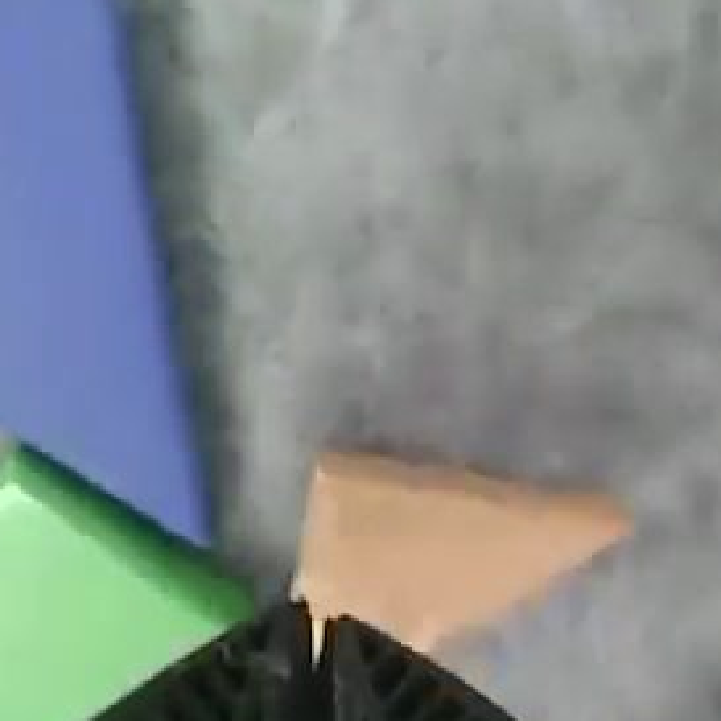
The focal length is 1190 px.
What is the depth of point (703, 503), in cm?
13.1
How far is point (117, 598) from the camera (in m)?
0.127
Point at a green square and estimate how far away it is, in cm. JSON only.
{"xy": [25, 606], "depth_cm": 12.7}
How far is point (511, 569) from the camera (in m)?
0.126
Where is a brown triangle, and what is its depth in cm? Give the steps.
Location: (452, 540)
Edge pixels: (446, 638), (476, 474)
Size in pixels = √((476 - 446)² + (638 - 474)²) = 167 px
True size ≈ 1.8 cm
Depth = focal length · true size / size in pixels = 1190 · 1.8 / 167 = 12.8 cm
